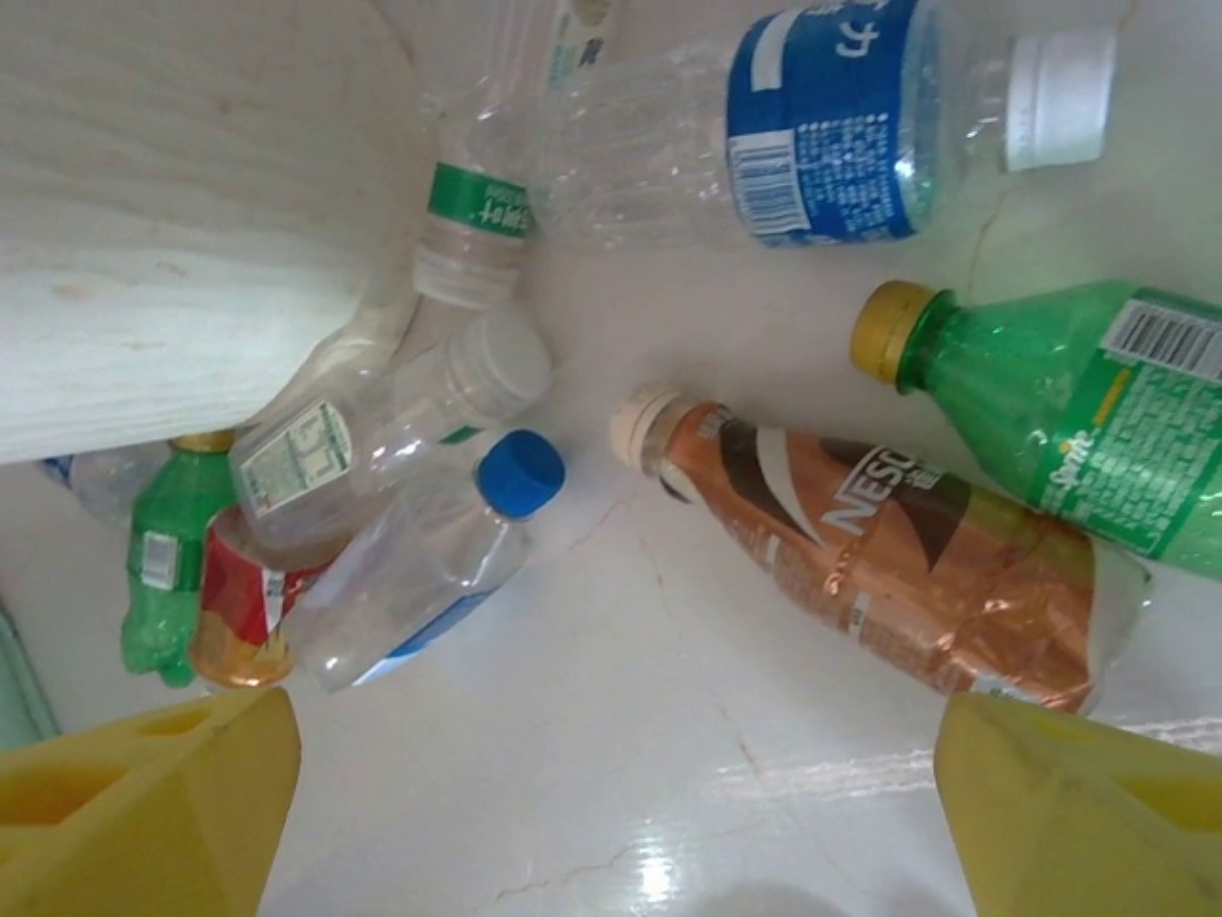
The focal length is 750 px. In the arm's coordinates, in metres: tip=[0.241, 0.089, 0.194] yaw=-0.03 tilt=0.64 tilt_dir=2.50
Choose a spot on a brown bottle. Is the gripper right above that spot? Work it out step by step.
Brown bottle: pixel (898, 564)
Spot straight below the gripper: (861, 542)
Offset right in the picture ≈ 0.010 m
Offset up in the picture ≈ -0.005 m
Picture right, in the arm's axes = (cos(yaw), sin(yaw)) = (cos(-0.03), sin(-0.03)) = (1.000, -0.030)
Picture up, in the arm's axes = (-sin(yaw), cos(yaw)) = (0.030, 1.000)
Move = offset right * picture right + offset up * picture up = 0.010 * (1.000, -0.030) + (-0.005) * (0.030, 1.000) = (0.010, -0.005) m
Target = tip + move = (0.241, 0.089) + (0.010, -0.005) = (0.251, 0.084) m
Length of the move = sqrt(0.010^2 + (-0.005)^2) = 0.011 m
Lined up (within 0.02 m)? 0.011 < 0.02, so yes
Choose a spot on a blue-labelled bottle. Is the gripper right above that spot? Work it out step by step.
Blue-labelled bottle: pixel (841, 115)
Spot straight below the gripper: (861, 542)
Offset right in the picture ≈ -0.007 m
Offset up in the picture ≈ 0.108 m
Picture right, in the arm's axes = (cos(yaw), sin(yaw)) = (cos(-0.03), sin(-0.03)) = (1.000, -0.030)
Picture up, in the arm's axes = (-sin(yaw), cos(yaw)) = (0.030, 1.000)
Move = offset right * picture right + offset up * picture up = -0.007 * (1.000, -0.030) + 0.108 * (0.030, 1.000) = (-0.004, 0.108) m
Target = tip + move = (0.241, 0.089) + (-0.004, 0.108) = (0.237, 0.197) m
Length of the move = sqrt((-0.004)^2 + 0.108^2) = 0.108 m
Lined up (within 0.02 m)? 0.108 >= 0.02, so no
